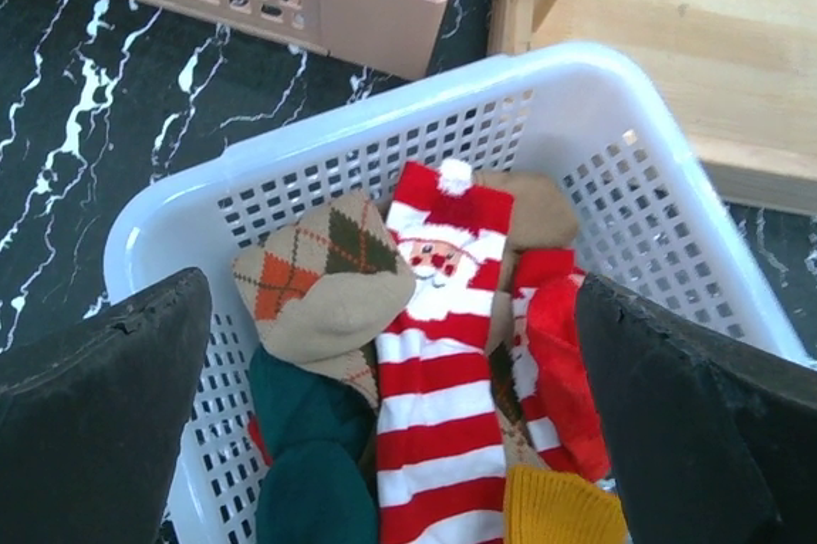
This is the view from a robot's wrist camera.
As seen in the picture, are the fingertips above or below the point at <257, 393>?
above

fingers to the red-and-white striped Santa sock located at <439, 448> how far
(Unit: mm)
157 mm

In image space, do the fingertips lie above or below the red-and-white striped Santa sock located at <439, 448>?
above

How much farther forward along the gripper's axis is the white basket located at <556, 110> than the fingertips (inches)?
6.5 in

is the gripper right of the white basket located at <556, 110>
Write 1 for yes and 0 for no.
0

